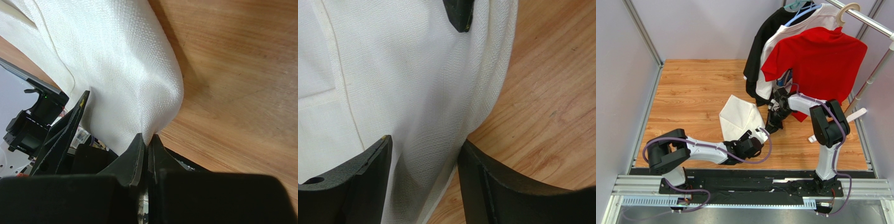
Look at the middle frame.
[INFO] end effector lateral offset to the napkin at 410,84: 1 cm left.
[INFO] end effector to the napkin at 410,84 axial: 4 cm.
